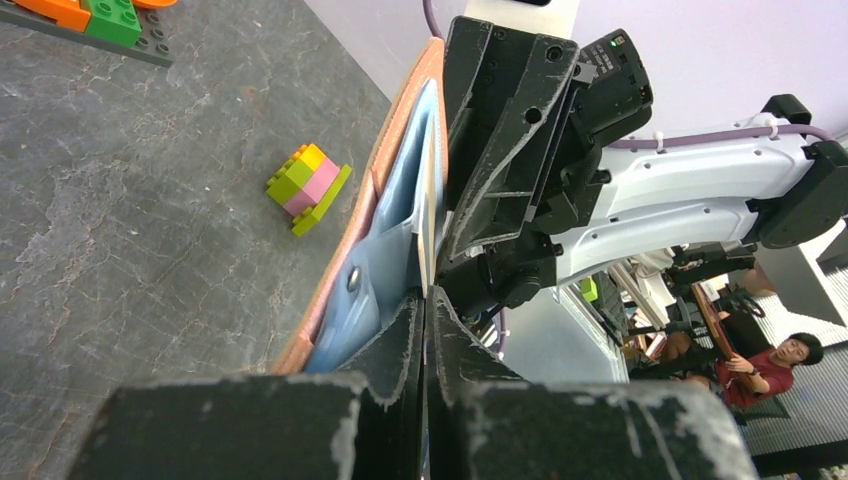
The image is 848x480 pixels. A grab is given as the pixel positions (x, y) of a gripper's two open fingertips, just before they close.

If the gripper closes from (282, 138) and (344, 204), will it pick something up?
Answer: Yes

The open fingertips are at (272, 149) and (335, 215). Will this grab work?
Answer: Yes

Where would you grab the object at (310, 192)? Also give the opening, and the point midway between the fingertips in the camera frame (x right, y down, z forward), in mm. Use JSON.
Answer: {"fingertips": [[271, 159], [330, 213]], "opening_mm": 74, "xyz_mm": [-124, -52, 416]}

